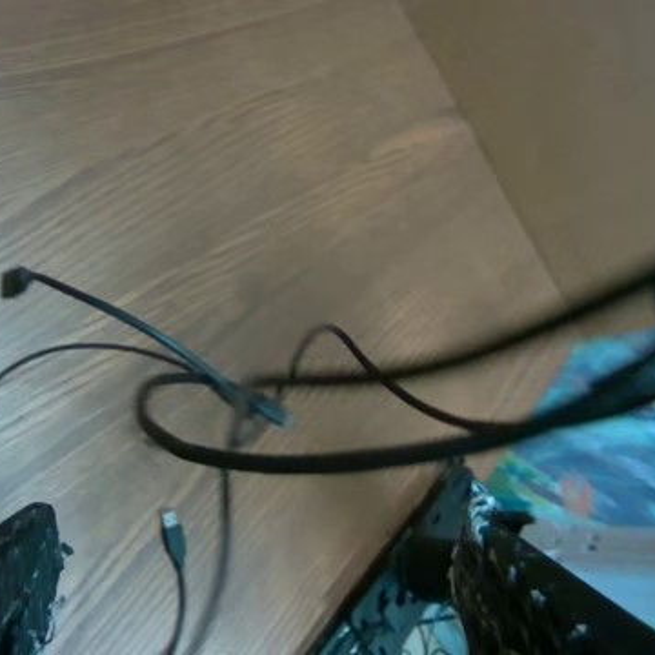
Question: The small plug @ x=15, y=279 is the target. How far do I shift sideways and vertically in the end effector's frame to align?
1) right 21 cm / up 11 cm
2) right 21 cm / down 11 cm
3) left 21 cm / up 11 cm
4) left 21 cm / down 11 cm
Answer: 4) left 21 cm / down 11 cm

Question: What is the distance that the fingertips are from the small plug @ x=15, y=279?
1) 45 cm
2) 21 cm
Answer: 1) 45 cm

